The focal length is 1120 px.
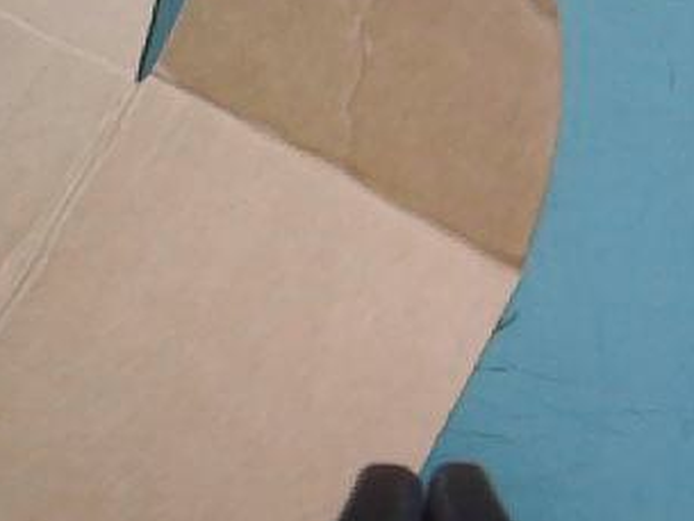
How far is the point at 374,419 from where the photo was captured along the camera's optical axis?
0.239 metres

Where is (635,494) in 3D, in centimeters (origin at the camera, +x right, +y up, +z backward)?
(6.2, -5.1, -24.0)

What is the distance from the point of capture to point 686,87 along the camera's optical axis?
0.261m

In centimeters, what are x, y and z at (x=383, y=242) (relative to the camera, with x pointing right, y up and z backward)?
(0.8, 0.4, -24.8)

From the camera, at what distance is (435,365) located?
9.60 inches

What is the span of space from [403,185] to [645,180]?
0.184 ft

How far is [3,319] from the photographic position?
0.239m

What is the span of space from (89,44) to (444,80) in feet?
0.264

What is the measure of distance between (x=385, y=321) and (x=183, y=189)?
0.174 ft

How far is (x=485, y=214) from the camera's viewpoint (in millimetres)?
253

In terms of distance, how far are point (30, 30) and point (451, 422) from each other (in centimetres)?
12.8

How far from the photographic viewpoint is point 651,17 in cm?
26.5

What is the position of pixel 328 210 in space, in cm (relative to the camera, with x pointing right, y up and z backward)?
(-0.4, 1.1, -24.9)

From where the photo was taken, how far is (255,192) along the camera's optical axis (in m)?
0.249

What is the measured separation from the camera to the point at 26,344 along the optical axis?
238 mm

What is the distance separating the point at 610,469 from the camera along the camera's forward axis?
0.241 m

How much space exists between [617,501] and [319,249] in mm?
84

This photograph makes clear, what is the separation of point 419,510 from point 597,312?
0.500 feet
